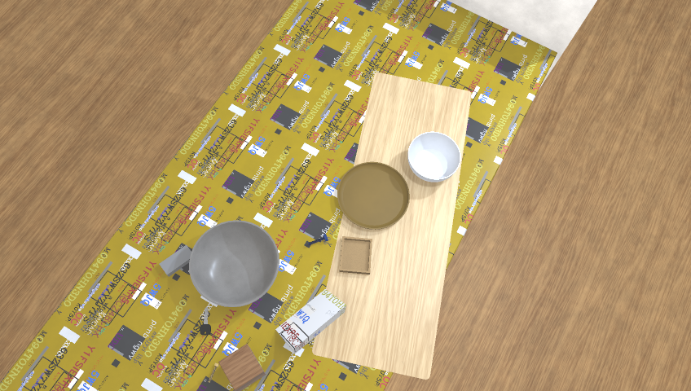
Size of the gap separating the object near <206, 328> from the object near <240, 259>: 0.028 m
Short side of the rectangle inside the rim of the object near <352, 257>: 0.051 m
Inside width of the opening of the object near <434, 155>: 0.103 m
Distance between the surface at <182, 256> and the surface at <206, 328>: 0.144 m
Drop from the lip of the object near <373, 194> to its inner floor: 0.011 m
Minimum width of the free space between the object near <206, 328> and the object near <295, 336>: 0.117 m
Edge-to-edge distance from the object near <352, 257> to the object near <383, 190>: 0.019 m
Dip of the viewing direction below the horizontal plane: 68 deg
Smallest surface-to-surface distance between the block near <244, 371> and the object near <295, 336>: 0.055 m
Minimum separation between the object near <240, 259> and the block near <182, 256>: 0.019 m
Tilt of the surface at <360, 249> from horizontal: 0 deg
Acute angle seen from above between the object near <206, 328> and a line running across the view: 89 deg
